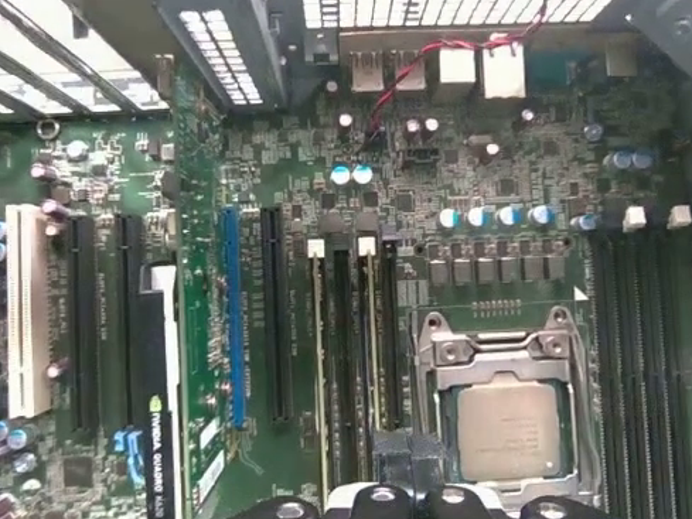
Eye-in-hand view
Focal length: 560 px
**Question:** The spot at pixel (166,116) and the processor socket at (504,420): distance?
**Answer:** 19.7 centimetres.

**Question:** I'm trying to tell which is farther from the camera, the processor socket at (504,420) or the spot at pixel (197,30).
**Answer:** The processor socket at (504,420).

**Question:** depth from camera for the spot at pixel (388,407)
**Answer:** 24.1 centimetres.

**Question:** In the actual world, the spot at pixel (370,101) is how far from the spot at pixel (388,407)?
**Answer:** 13.3 centimetres.

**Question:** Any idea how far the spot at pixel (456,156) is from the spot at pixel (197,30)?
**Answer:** 12.7 centimetres.

